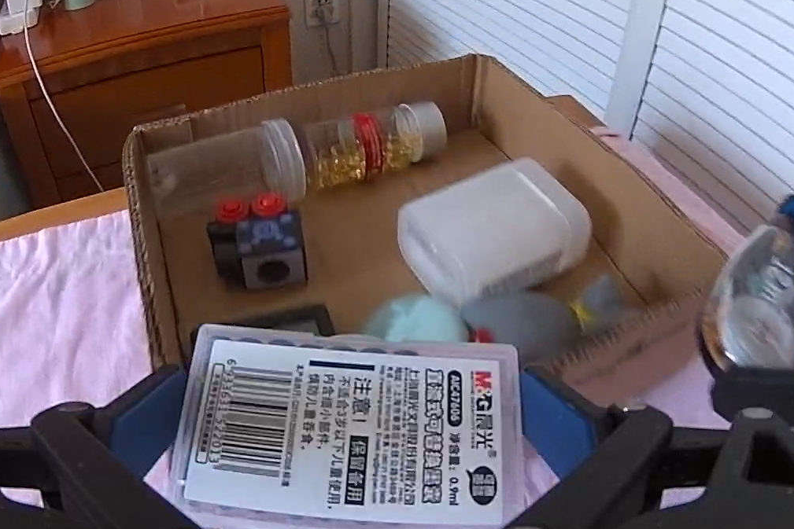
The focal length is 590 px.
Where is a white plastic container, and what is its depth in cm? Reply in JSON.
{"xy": [502, 229], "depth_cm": 28.1}
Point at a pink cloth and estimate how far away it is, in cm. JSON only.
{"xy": [26, 325], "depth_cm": 30.9}
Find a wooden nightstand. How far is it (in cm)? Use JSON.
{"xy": [122, 63], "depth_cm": 79.3}
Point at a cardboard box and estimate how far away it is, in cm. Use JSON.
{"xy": [646, 244], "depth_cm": 28.8}
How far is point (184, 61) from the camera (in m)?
0.839
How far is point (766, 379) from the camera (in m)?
0.119
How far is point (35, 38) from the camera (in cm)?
79.7
